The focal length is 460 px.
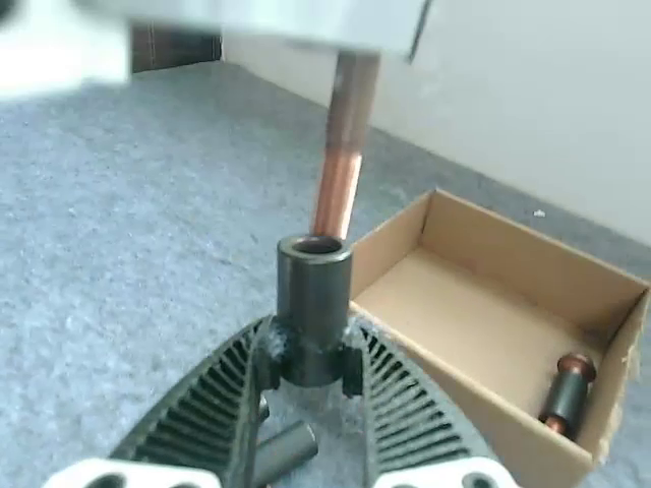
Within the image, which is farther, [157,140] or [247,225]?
[157,140]

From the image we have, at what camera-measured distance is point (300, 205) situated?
40.9 centimetres

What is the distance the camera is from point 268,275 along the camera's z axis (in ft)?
1.075

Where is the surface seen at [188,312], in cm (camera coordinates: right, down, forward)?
(-9.4, 4.3, 29.0)

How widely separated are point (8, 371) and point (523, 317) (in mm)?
311

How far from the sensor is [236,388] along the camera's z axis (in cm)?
9.6

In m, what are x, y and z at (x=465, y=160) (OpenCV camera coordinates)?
(0.142, -0.093, 0.506)

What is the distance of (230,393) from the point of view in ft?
0.310

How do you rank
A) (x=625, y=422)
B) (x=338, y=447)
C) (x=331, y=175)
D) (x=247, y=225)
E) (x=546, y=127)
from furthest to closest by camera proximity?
(x=546, y=127) > (x=247, y=225) > (x=625, y=422) > (x=338, y=447) > (x=331, y=175)

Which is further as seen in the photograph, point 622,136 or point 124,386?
point 622,136

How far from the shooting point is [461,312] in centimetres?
31.3

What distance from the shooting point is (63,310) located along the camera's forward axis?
11.04 inches

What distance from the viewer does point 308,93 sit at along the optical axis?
62.9 cm

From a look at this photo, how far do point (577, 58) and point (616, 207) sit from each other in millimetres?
138

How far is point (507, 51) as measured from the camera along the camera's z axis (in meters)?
0.432

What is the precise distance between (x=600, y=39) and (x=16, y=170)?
1.678 ft

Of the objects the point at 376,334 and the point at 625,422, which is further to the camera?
the point at 625,422

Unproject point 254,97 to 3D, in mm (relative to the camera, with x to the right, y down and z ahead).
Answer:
(-111, -199, 620)

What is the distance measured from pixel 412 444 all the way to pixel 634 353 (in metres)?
0.205

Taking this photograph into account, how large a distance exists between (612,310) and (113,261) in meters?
0.336

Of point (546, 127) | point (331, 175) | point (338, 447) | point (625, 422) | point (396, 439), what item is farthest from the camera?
point (546, 127)

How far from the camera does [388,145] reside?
21.07 inches

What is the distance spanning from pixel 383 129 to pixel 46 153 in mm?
362
